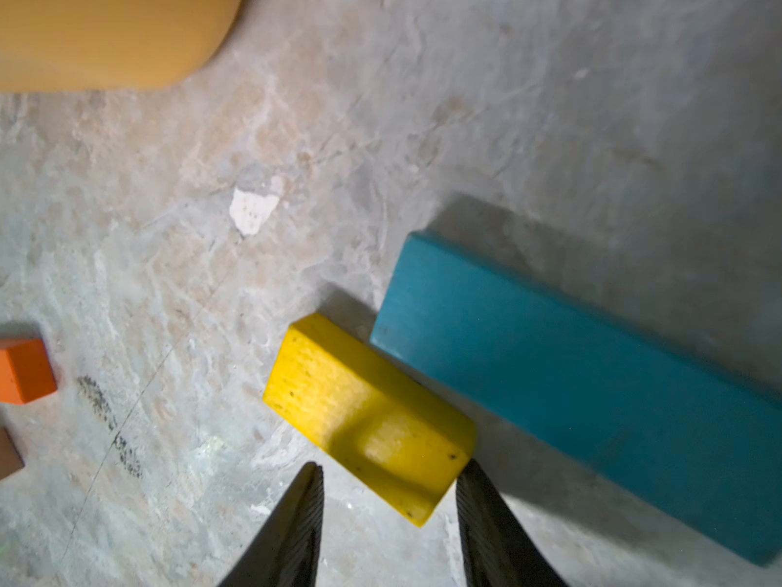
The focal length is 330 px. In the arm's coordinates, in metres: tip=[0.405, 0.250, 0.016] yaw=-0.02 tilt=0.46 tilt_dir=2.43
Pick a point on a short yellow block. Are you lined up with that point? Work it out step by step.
Short yellow block: at (360, 417)
Going straight down, the gripper lands at: (381, 478)
Gap right in the picture: about -0.005 m
Gap up in the picture: about 0.019 m
Picture right, in the arm's axes = (cos(yaw), sin(yaw)) = (cos(-0.02), sin(-0.02)) = (1.000, -0.020)
Picture up, in the arm's axes = (-sin(yaw), cos(yaw)) = (0.020, 1.000)
Move = gap right * picture right + gap up * picture up = -0.005 * (1.000, -0.020) + 0.019 * (0.020, 1.000) = (-0.005, 0.019) m
Target = tip + move = (0.405, 0.250) + (-0.005, 0.019) = (0.400, 0.269) m
Length of the move = sqrt((-0.005)^2 + 0.019^2) = 0.01965 m
Lined up (within 0.02 m)? 0.01965 < 0.02, so yes
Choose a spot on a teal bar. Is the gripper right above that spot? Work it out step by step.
Teal bar: at (616, 397)
Going straight down, the gripper lands at: (381, 478)
Gap right in the picture: about 0.052 m
Gap up in the picture: about 0.034 m
Picture right, in the arm's axes = (cos(yaw), sin(yaw)) = (cos(-0.02), sin(-0.02)) = (1.000, -0.020)
Picture up, in the arm's axes = (-sin(yaw), cos(yaw)) = (0.020, 1.000)
Move = gap right * picture right + gap up * picture up = 0.052 * (1.000, -0.020) + 0.034 * (0.020, 1.000) = (0.053, 0.033) m
Target = tip + move = (0.405, 0.250) + (0.053, 0.033) = (0.458, 0.283) m
Length of the move = sqrt(0.053^2 + 0.033^2) = 0.062 m
Lined up (within 0.02 m)? 0.062 >= 0.02, so no
